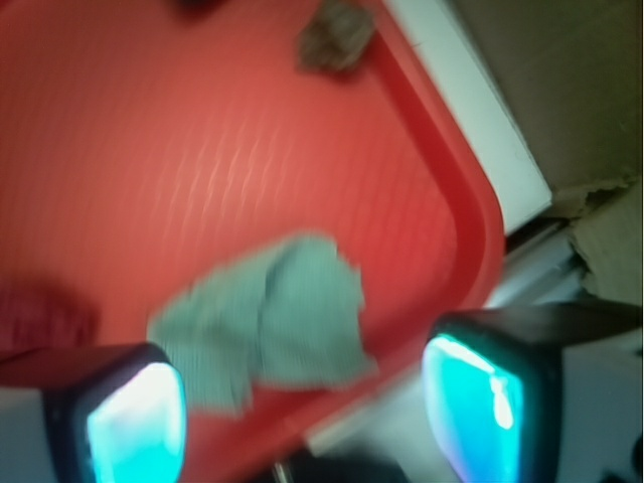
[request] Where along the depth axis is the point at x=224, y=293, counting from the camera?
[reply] 170 millimetres
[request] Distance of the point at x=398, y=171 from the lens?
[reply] 175 millimetres
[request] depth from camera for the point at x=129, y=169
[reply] 166 millimetres
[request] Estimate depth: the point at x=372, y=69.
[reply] 171 millimetres
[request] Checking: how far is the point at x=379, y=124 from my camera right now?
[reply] 173 millimetres
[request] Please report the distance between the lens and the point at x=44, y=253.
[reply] 166 millimetres
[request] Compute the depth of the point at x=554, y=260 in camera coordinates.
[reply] 185 millimetres
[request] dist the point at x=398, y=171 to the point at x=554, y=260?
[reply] 108 millimetres
